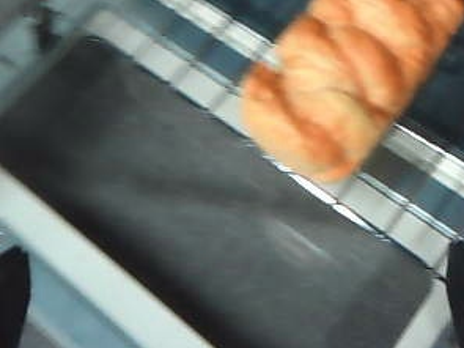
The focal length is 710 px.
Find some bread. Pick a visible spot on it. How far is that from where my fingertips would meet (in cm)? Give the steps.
Where the fingertips would meet: pixel (242, 267), depth ≈ 12.3 cm
Bread: pixel (373, 32), depth ≈ 27.4 cm
Ahead = object depth - fingertip depth = 27.4 - 12.3 = 15.1 cm
Right of the fingertips ≈ 5.2 cm
Down from the fingertips ≈ -5.5 cm
Total distance = √(ahead² + right² + down²) = √(15.1² + 5.2² + (-5.5)²) = 16.9 cm
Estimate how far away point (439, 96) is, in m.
0.369
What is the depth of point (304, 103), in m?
0.264
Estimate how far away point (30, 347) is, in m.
0.351
